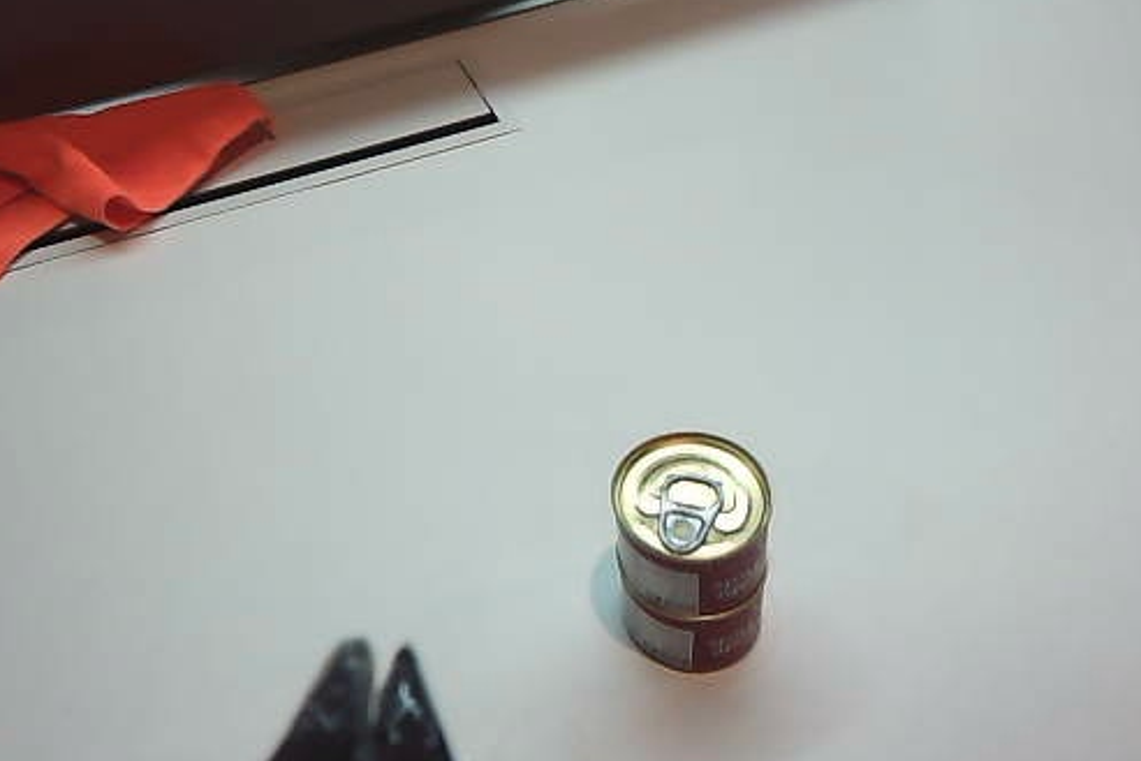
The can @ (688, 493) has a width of 5.0cm.
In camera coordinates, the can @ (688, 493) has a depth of 36.7cm.
